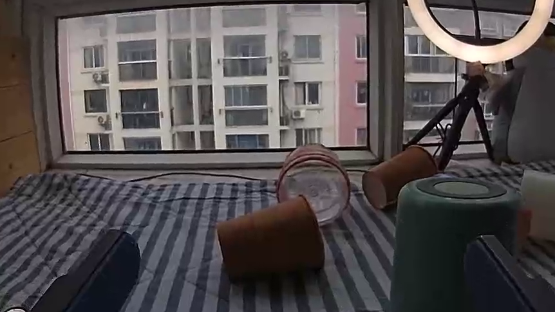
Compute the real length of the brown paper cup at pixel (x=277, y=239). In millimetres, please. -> About 85 mm
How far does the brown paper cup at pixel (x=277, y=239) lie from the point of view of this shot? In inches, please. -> About 13 in
